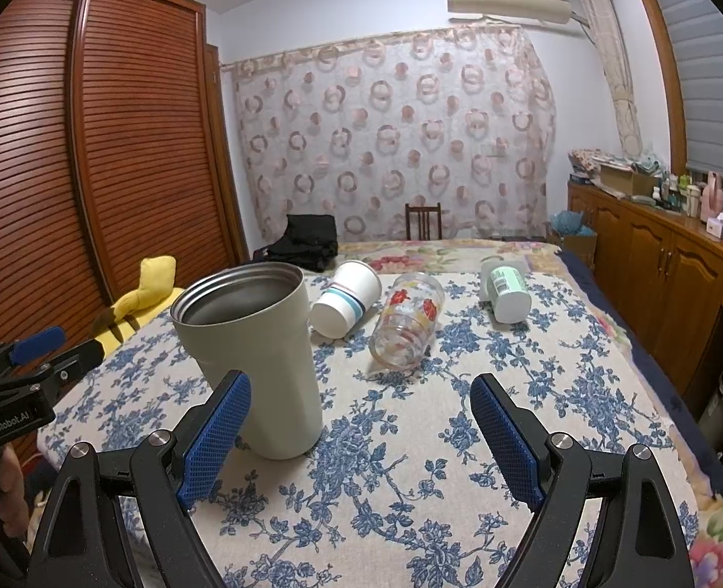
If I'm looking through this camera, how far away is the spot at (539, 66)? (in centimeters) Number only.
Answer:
143
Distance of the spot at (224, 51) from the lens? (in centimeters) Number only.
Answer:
175
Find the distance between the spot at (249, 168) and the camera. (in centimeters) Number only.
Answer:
215
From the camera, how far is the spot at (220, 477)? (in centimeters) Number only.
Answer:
19
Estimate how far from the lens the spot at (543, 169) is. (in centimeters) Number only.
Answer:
173
